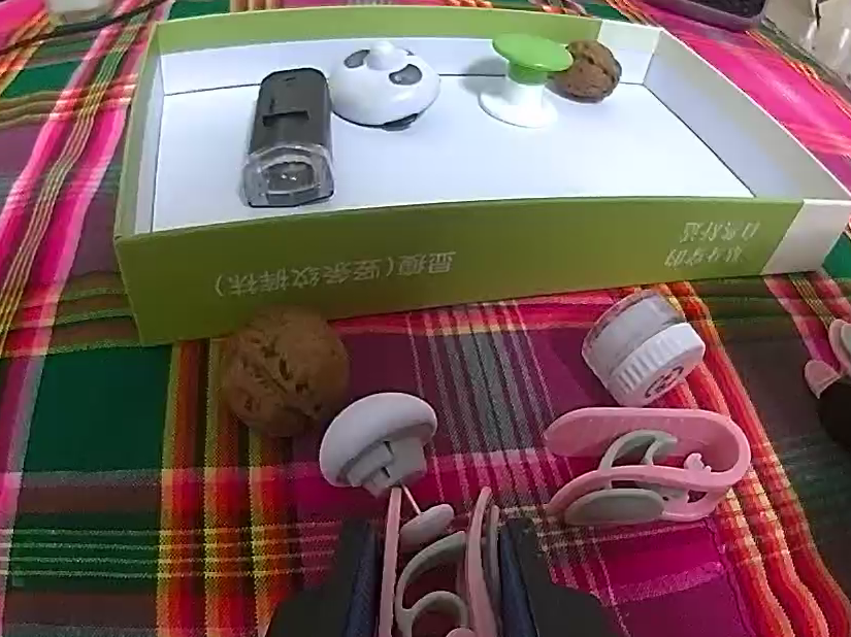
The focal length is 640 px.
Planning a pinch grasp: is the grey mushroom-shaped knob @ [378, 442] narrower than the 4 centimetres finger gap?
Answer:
Yep.
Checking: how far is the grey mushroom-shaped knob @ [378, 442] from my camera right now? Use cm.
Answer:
12.5 centimetres.
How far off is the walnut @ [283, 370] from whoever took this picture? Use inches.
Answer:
5.0 inches.
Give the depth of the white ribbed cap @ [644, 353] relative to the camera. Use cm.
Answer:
14.4 centimetres.
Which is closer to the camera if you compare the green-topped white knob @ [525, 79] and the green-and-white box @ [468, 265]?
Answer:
The green-and-white box.
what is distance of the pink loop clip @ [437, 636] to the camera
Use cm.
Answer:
11.8 centimetres.
